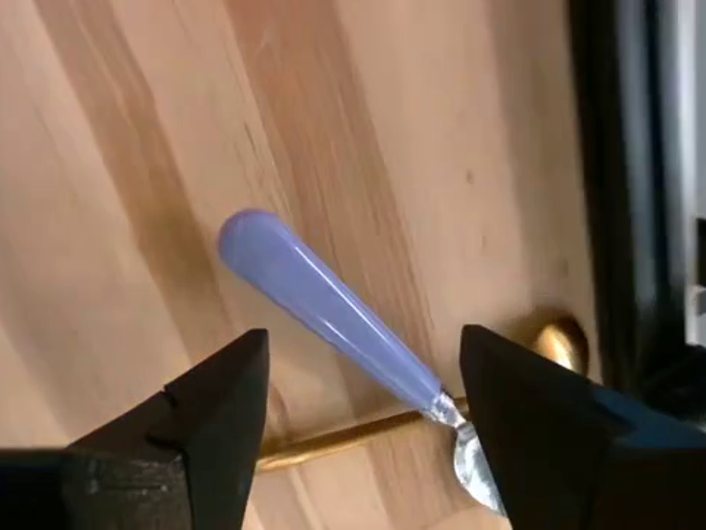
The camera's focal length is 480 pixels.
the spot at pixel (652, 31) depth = 14cm.
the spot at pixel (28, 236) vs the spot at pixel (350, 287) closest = The spot at pixel (28, 236).
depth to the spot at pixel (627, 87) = 14cm.
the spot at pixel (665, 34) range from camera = 14cm.
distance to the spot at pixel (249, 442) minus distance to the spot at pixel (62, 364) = -5cm.
